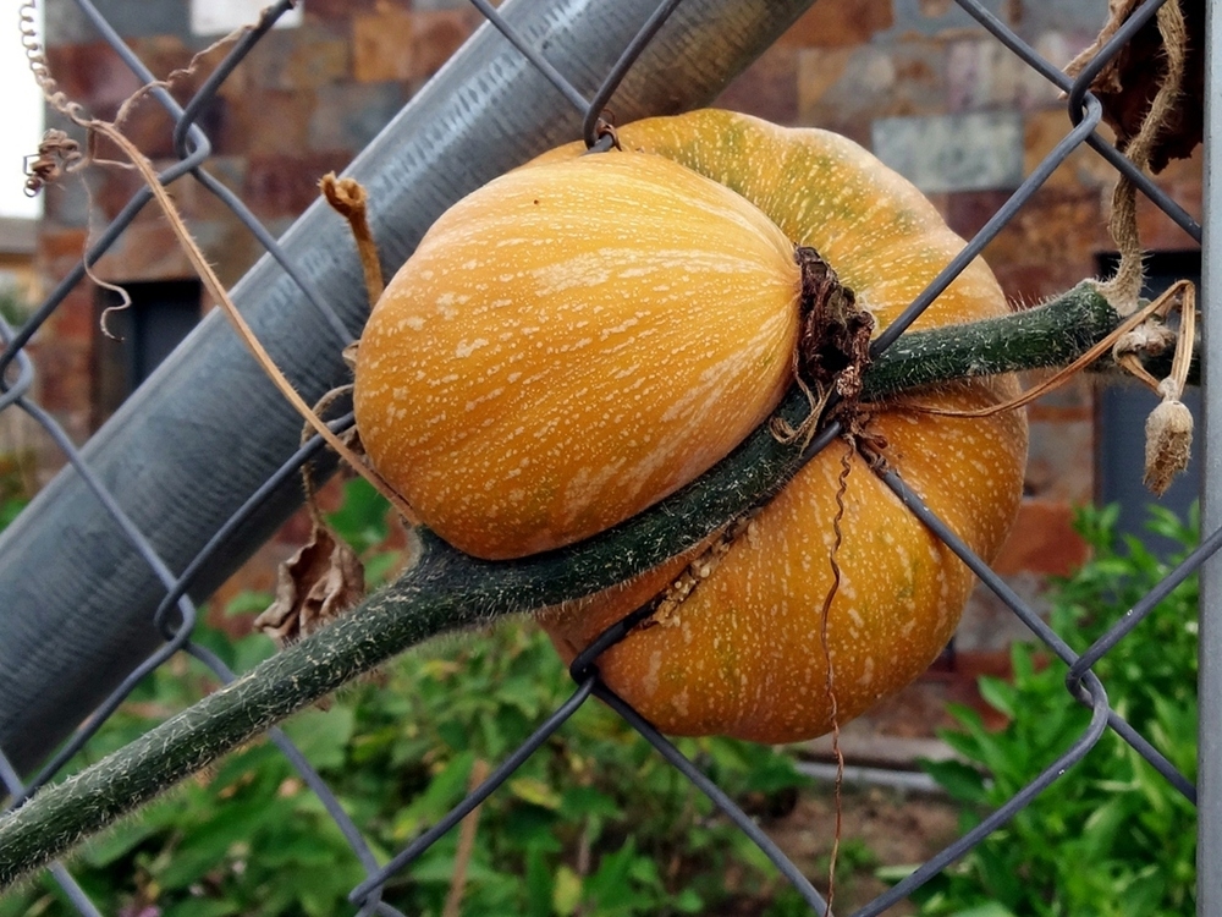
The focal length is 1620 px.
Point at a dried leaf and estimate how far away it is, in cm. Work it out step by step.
Location: (313, 588)
Edge pixels: (271, 637), (348, 547)
Apparent size = sqrt((348 - 271)**2 + (637 - 547)**2) = 118 px
Actual size ~ 2.3 cm
Distance = focal length * actual size / apparent size = 1620 * 2.3 / 118 = 31.6 cm
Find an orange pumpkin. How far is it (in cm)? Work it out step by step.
Location: (727, 394)
Edge pixels: (458, 208), (947, 638)
Apparent size = sqrt((947 - 458)**2 + (638 - 208)**2) = 651 px
Actual size ~ 10.6 cm
Distance = focal length * actual size / apparent size = 1620 * 10.6 / 651 = 26.4 cm
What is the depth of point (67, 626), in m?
0.31
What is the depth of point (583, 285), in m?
0.25
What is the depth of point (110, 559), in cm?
31.5
